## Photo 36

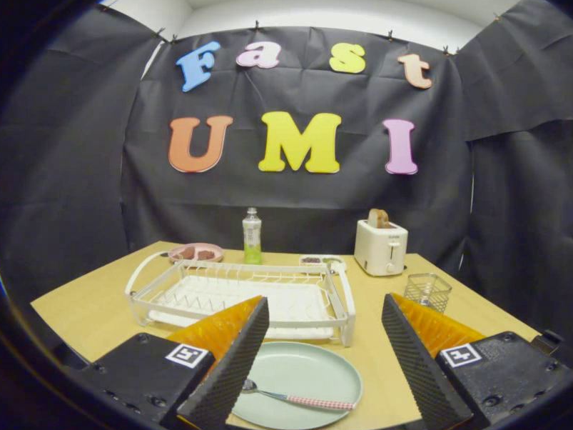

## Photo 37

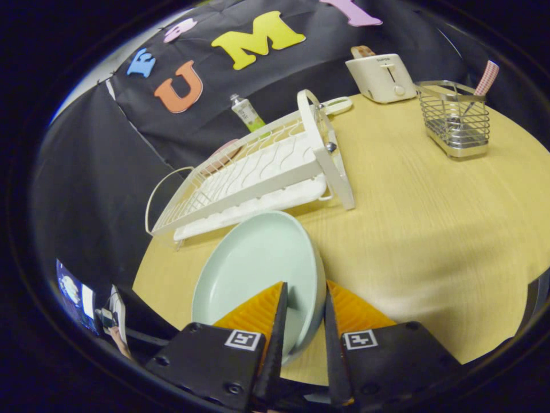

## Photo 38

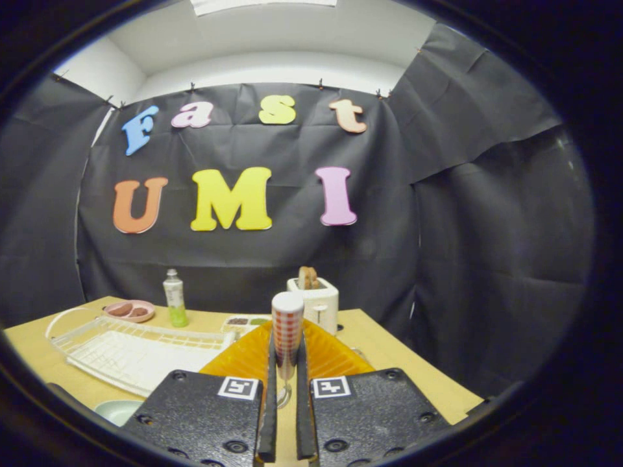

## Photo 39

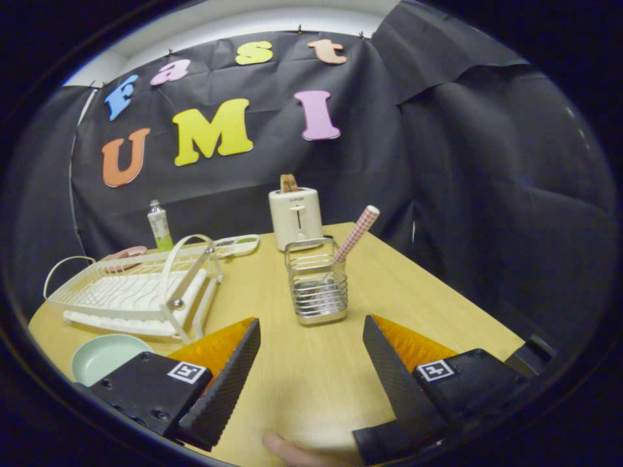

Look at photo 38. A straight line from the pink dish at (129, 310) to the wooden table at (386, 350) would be 0.854 m long.
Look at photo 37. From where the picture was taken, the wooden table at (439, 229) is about 0.122 m away.
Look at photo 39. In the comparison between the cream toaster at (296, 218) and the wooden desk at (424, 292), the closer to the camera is the wooden desk.
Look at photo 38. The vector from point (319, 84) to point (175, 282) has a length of 1.399 m.
